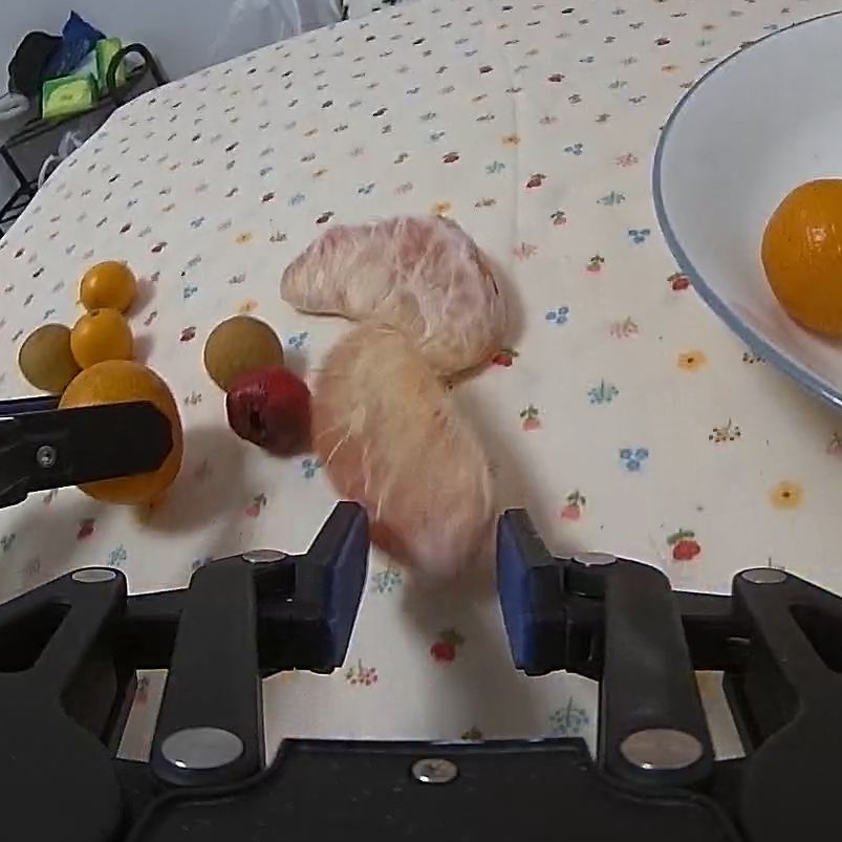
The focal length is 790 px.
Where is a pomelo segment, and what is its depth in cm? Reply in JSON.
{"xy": [412, 462], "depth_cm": 15.6}
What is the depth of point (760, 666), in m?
0.07
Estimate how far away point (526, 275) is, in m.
0.25
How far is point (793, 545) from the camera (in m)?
0.15
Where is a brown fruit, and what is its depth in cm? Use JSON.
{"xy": [241, 349], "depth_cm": 23.9}
